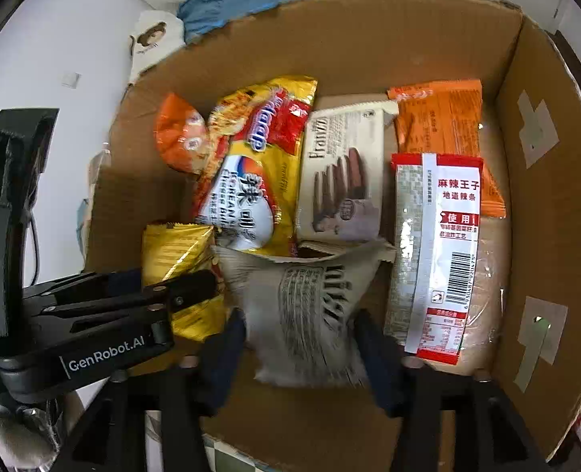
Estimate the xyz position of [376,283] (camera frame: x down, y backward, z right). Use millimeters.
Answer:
(33, -162, 59)

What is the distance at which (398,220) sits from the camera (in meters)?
0.145

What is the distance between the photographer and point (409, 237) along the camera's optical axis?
0.141 m

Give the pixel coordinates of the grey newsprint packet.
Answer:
[305,315]

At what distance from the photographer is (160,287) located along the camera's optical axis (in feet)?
0.374

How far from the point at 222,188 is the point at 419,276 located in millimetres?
155

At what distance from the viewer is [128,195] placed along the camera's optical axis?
20.7cm

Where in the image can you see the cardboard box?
(562, 218)

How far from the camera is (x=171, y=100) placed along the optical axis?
0.166 m

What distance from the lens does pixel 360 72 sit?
160mm

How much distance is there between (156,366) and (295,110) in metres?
0.229

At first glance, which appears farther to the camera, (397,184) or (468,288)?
(397,184)

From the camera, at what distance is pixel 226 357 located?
80 mm

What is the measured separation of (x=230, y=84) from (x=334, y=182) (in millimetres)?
138

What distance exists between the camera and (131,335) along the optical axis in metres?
0.071

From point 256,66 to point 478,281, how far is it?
23.4cm

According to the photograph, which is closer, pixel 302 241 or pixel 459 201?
pixel 459 201

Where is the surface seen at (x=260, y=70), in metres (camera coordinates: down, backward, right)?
(-0.139, -0.174, -0.026)
